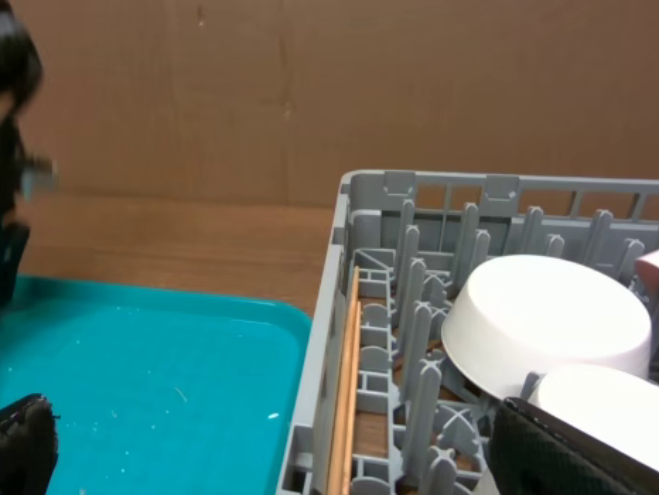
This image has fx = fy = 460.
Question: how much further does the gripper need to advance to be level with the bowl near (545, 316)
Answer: about 14.8 cm

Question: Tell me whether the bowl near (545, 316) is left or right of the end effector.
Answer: right

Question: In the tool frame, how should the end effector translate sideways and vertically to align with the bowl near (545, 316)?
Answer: right: 15.3 cm and down: 6.8 cm

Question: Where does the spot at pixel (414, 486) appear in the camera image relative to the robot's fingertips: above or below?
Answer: below

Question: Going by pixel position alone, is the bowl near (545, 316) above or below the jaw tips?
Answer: above

